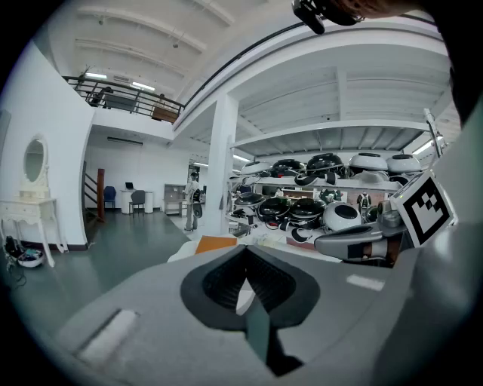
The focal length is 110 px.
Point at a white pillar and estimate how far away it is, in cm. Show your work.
Position in the image: (221, 166)
Endpoints: (208, 164), (232, 166)
Size in pixels = √((232 − 208)² + (166 − 164)²) = 24 px
Real size ≈ 30.1 cm
Distance from the camera = focal length × real size ÷ size in pixels = 110 × 30.1 ÷ 24 = 138.0 cm
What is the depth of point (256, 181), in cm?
100.1
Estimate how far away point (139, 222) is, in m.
2.283
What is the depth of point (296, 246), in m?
1.319
